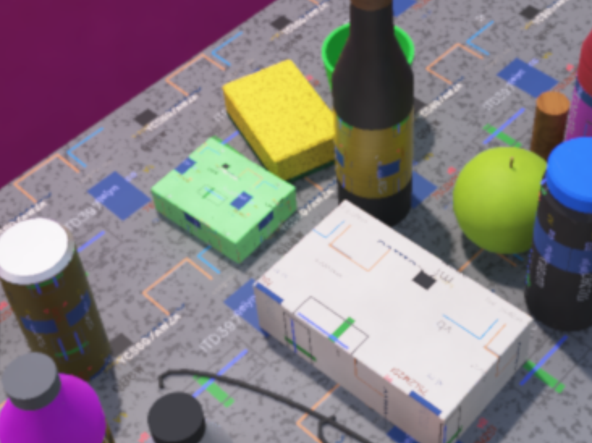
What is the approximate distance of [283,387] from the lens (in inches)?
31.94

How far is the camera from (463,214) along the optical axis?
841 millimetres

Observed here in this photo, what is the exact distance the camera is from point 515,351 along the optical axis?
0.78m

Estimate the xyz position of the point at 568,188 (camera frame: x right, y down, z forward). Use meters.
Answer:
(0.174, -0.021, 0.713)

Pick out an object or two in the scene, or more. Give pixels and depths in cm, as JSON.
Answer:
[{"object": "bottle", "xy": [374, 102], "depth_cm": 78.7}, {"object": "can", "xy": [52, 296], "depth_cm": 73.7}]

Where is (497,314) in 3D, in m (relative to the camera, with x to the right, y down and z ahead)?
(0.139, 0.064, 0.774)

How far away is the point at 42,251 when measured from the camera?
2.400 feet

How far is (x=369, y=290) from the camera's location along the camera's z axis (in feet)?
2.60

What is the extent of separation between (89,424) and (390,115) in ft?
0.98

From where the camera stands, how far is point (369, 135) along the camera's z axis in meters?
0.81

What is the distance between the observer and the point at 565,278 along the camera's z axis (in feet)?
2.53

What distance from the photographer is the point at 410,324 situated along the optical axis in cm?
77.3
